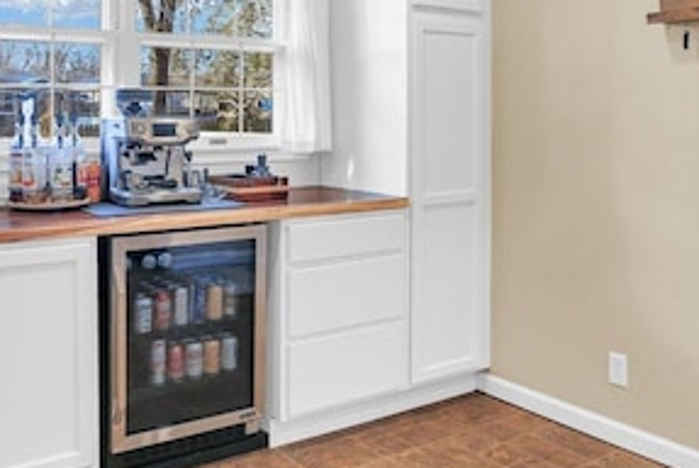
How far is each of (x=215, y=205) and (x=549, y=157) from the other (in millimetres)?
1507

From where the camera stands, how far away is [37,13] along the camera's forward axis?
332 centimetres

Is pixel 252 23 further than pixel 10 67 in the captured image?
Yes

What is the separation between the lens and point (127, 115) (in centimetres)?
331

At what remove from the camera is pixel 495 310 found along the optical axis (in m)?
4.07

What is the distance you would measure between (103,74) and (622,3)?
2.21 metres

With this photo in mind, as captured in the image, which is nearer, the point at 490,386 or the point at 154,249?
the point at 154,249

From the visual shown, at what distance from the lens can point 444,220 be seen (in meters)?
3.86

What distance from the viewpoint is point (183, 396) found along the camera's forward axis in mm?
3279

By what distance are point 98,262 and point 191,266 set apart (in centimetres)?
40

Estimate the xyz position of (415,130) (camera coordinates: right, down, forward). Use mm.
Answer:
(290, -469, 3684)

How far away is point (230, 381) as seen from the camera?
340 cm

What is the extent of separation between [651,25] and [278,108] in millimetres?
1745

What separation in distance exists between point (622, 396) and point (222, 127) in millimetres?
2103

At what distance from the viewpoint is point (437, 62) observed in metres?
3.73

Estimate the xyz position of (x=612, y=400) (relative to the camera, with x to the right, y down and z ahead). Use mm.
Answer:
(1072, 667, 3596)

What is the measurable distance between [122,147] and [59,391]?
0.96m

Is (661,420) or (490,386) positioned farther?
(490,386)

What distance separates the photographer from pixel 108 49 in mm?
3494

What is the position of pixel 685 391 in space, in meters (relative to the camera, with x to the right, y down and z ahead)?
(1.26, 0.58, 3.32)

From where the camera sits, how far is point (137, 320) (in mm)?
3097
